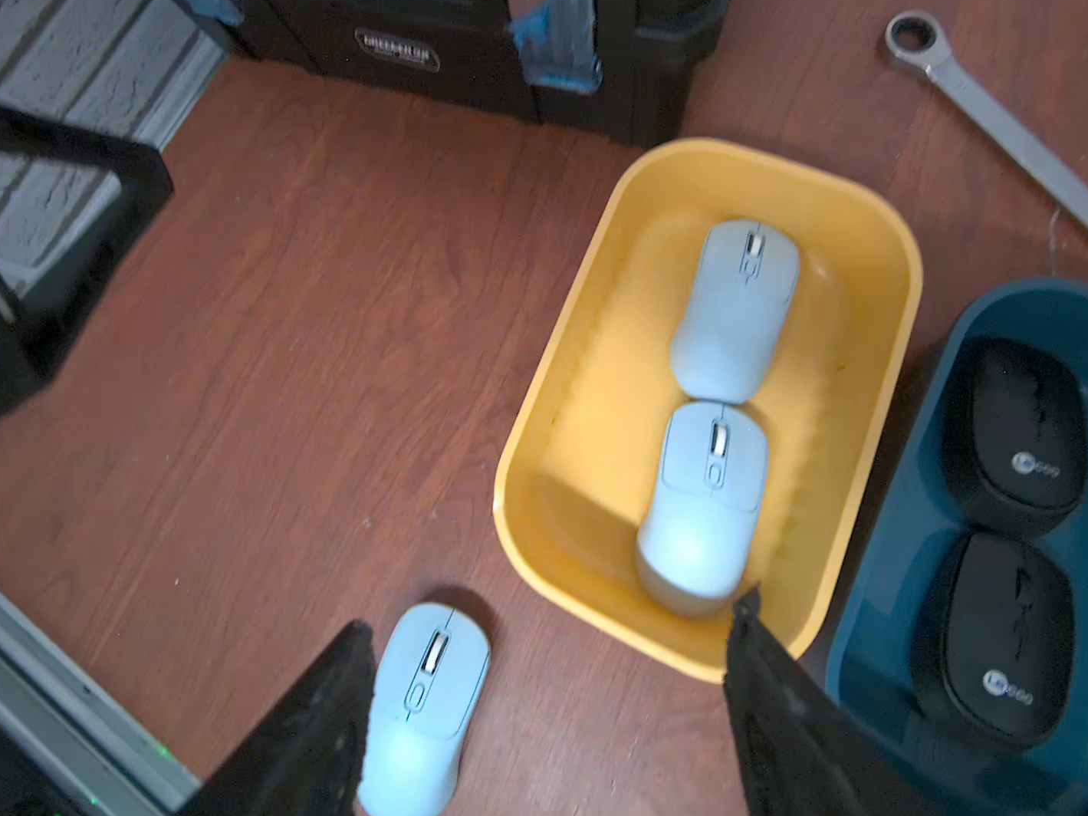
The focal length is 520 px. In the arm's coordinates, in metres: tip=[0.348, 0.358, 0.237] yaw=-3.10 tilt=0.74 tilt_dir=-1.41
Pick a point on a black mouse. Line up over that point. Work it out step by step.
Black mouse: pixel (1017, 456)
Where the gripper would land: (604, 558)
Error right in the picture ~ 0.213 m
Error up in the picture ~ 0.051 m
Picture right, in the arm's axes = (cos(yaw), sin(yaw)) = (cos(-3.10), sin(-3.10)) = (-0.999, -0.042)
Picture up, in the arm's axes = (-sin(yaw), cos(yaw)) = (0.042, -0.999)
Move = error right * picture right + error up * picture up = 0.213 * (-0.999, -0.042) + 0.051 * (0.042, -0.999) = (-0.211, -0.060) m
Goal = tip + move = (0.348, 0.358) + (-0.211, -0.060) = (0.137, 0.298) m
Length of the move = sqrt((-0.211)**2 + (-0.060)**2) = 0.219 m
Lined up already (within 0.02 m)? 0.219 >= 0.02, so no
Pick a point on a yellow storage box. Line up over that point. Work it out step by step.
Yellow storage box: pixel (582, 453)
Where the gripper would land: (604, 558)
Error right in the picture ~ -0.014 m
Error up in the picture ~ 0.058 m
Picture right, in the arm's axes = (cos(yaw), sin(yaw)) = (cos(-3.10), sin(-3.10)) = (-0.999, -0.042)
Picture up, in the arm's axes = (-sin(yaw), cos(yaw)) = (0.042, -0.999)
Move = error right * picture right + error up * picture up = -0.014 * (-0.999, -0.042) + 0.058 * (0.042, -0.999) = (0.016, -0.057) m
Goal = tip + move = (0.348, 0.358) + (0.016, -0.057) = (0.364, 0.301) m
Length of the move = sqrt(0.016**2 + (-0.057)**2) = 0.059 m
Lined up already (within 0.02 m)? 0.059 >= 0.02, so no
